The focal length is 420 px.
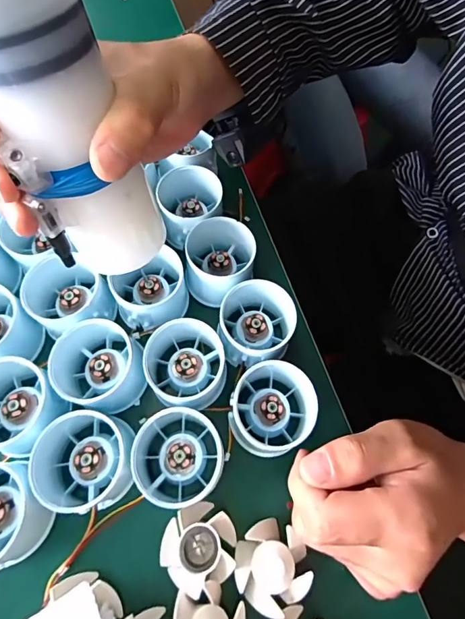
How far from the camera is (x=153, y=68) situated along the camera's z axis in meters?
0.194

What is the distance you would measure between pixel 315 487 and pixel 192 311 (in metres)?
0.154

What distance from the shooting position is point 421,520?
225 mm

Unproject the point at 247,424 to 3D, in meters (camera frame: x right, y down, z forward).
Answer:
(0.011, 0.073, 0.306)

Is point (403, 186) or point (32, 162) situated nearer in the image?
point (32, 162)

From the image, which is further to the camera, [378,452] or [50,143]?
[378,452]

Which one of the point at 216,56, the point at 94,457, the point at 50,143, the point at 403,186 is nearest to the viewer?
the point at 50,143

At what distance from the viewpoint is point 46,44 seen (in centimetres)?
14.2

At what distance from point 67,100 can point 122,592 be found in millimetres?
275

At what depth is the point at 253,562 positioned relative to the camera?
10.94 inches

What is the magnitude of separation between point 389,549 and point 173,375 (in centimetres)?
15.7

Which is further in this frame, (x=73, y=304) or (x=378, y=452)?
(x=73, y=304)

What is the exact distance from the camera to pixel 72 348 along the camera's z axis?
1.005 ft

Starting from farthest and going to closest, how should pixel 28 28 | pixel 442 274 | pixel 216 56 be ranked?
pixel 442 274, pixel 216 56, pixel 28 28

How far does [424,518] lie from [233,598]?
123mm

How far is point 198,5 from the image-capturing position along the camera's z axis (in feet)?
2.942

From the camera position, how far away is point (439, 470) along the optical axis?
0.245m

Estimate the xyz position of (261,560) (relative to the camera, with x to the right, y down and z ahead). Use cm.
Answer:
(1.8, 14.1, 27.7)

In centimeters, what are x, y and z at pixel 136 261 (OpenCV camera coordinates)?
(-5.7, -3.2, 25.2)

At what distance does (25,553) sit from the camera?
0.283 metres

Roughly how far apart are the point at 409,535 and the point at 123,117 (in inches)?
9.28

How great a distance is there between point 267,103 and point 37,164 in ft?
0.593

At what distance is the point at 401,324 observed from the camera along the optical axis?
0.504 meters
